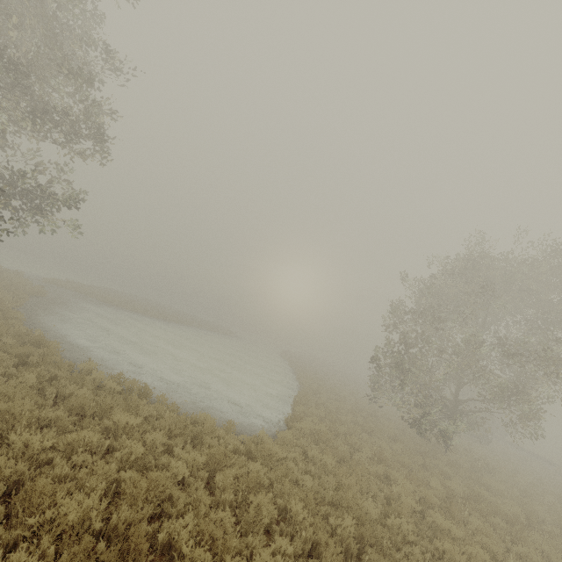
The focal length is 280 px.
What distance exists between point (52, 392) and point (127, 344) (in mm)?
10185

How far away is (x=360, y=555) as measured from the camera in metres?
6.01

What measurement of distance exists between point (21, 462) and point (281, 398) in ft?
48.4

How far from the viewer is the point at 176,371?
15500mm

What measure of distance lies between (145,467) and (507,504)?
48.7 feet

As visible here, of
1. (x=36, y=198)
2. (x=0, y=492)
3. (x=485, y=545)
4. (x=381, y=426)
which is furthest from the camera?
(x=381, y=426)

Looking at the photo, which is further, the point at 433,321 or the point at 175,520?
the point at 433,321

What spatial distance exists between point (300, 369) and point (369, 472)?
22656mm

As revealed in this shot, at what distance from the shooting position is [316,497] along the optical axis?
727 centimetres

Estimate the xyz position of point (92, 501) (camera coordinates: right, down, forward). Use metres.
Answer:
(-2.94, 3.44, 4.38)

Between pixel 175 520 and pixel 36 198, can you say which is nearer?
pixel 175 520

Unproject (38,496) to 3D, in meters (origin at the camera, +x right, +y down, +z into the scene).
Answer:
(-3.64, 3.23, 4.21)

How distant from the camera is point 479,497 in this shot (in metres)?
11.0

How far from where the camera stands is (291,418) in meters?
12.8

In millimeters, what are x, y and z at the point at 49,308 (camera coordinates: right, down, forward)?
(-15478, 1850, 18797)

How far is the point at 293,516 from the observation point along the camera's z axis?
19.6ft

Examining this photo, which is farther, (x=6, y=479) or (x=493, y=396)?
(x=493, y=396)

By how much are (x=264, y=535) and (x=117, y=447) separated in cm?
382

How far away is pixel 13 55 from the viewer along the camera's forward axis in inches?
398

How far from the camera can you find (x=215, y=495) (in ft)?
19.1

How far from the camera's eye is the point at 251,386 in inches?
741

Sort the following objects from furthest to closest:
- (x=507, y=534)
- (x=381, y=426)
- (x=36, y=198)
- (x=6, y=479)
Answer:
(x=381, y=426), (x=36, y=198), (x=507, y=534), (x=6, y=479)
